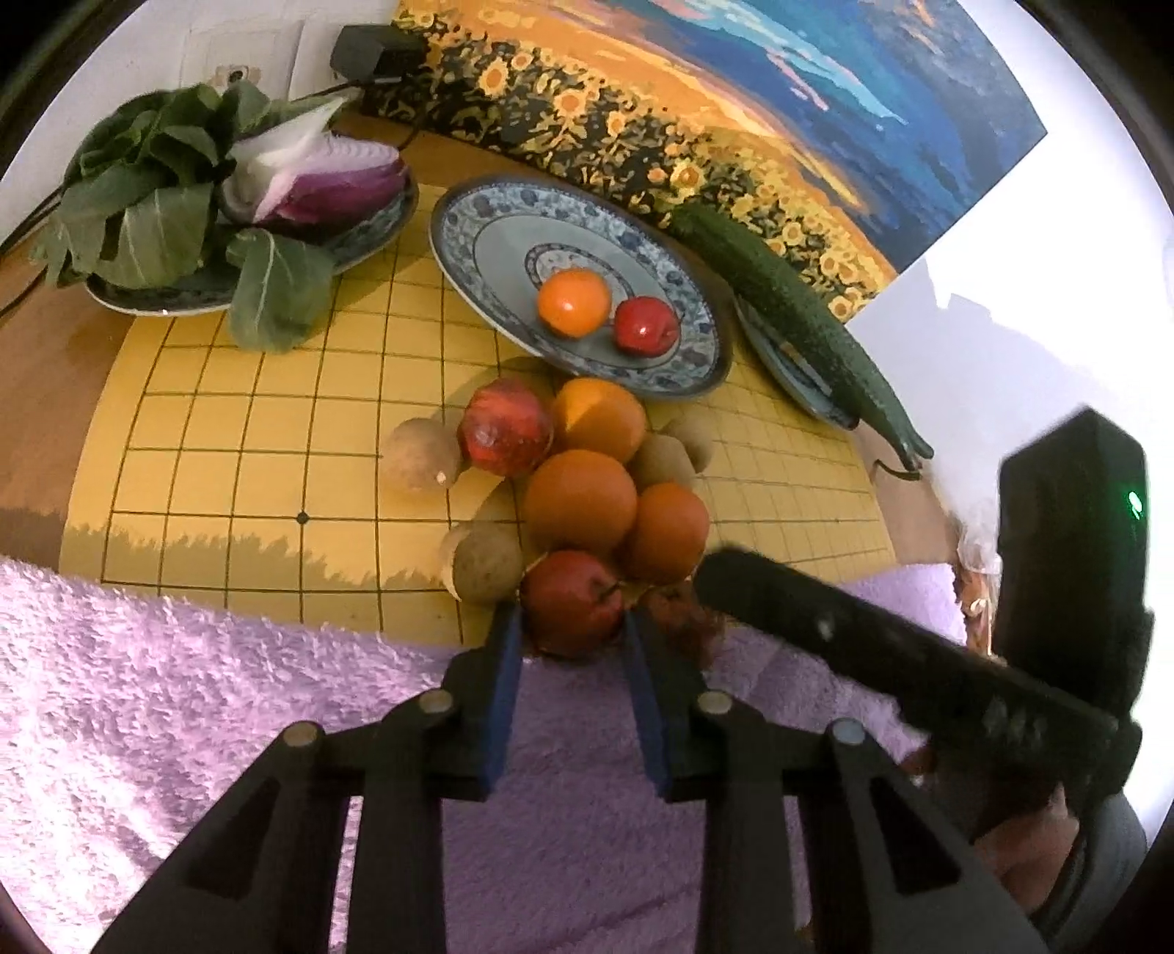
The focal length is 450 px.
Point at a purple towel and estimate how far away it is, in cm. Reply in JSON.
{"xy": [221, 698], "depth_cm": 8.1}
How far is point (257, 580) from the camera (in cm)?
10.6
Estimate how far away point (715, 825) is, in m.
0.052
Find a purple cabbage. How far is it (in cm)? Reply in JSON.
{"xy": [331, 184], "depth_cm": 11.5}
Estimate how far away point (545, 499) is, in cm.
13.2
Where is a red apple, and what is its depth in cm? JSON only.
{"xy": [573, 599], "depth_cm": 11.6}
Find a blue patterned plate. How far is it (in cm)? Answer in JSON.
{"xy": [478, 243], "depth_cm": 19.9}
